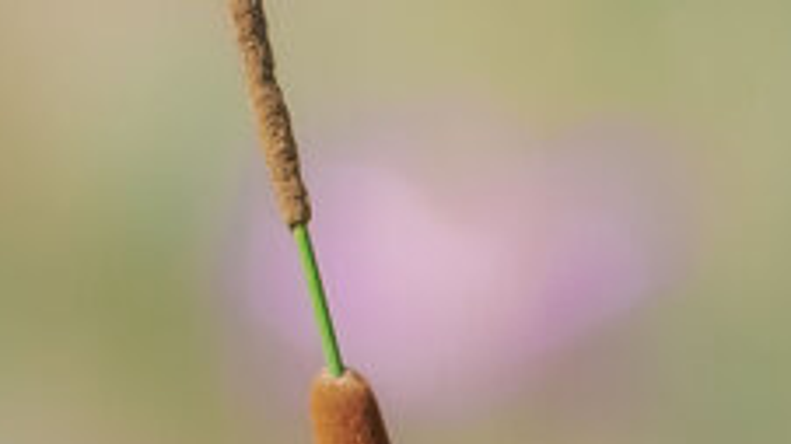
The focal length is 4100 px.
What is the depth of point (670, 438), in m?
2.53
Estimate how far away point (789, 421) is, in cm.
258.7
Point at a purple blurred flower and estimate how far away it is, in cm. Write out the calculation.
Pixel: (460, 256)
Endpoints: (239, 288), (666, 232)
Size in the image = √((666 − 239)² + (288 − 232)²) = 431 px
Real size ≈ 21.5 cm
Distance = focal length × real size / size in the image = 4100 × 21.5 / 431 = 204.5 cm
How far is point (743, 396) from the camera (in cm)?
258.9
